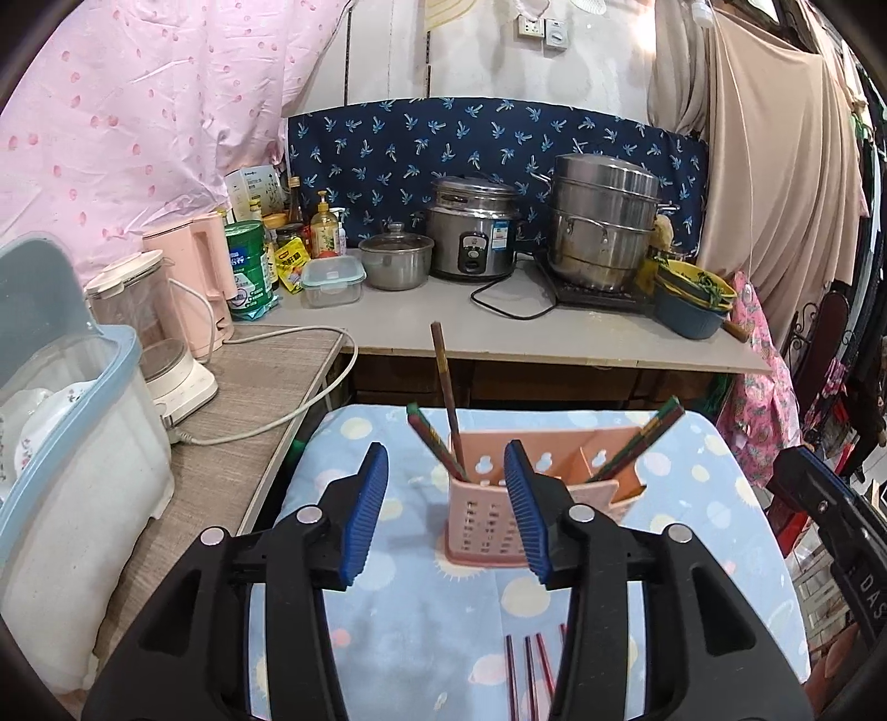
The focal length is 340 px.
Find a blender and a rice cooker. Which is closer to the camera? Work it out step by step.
Blender: pixel (161, 333), depth ≈ 44.9 cm
Rice cooker: pixel (474, 228), depth ≈ 78.2 cm
Comparison: 44.9 < 78.2
Closer: blender
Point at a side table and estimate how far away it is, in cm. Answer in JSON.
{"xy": [233, 422], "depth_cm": 38.5}
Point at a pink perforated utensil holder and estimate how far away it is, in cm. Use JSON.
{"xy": [488, 519], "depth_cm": 26.5}
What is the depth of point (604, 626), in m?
0.041
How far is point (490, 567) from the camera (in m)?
0.309
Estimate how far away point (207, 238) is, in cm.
42.8
